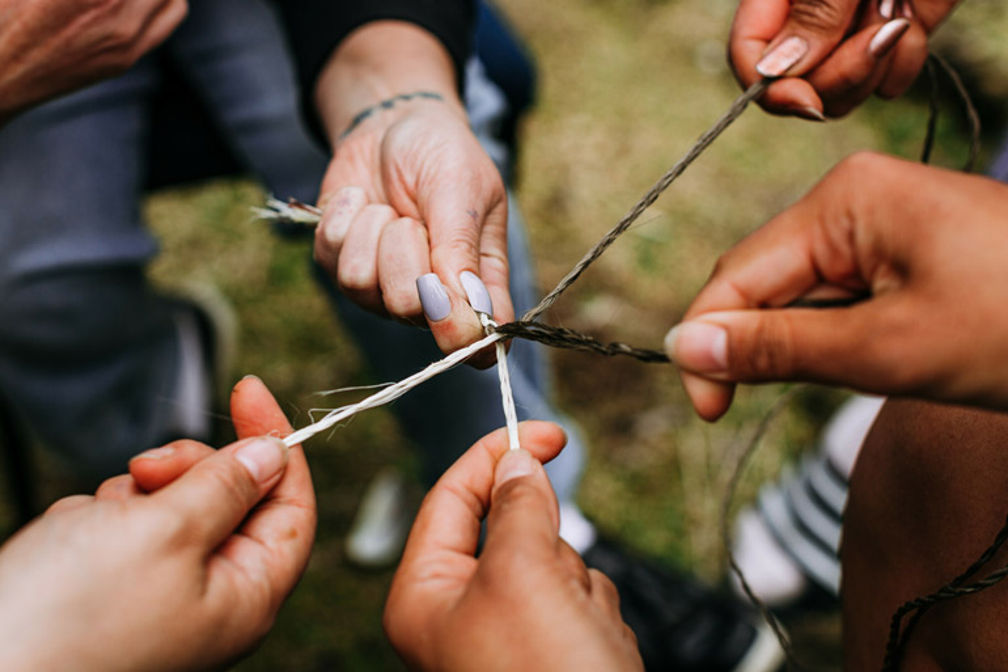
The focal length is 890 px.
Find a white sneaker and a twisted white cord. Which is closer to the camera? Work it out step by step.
White sneaker: pixel (381, 522), depth ~ 70.8 cm
Twisted white cord: pixel (397, 391), depth ~ 40.3 cm
Compare the depths: 40.3 < 70.8
Closer to the camera: twisted white cord
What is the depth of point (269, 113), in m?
0.557
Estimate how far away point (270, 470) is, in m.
0.356
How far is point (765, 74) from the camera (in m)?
0.417
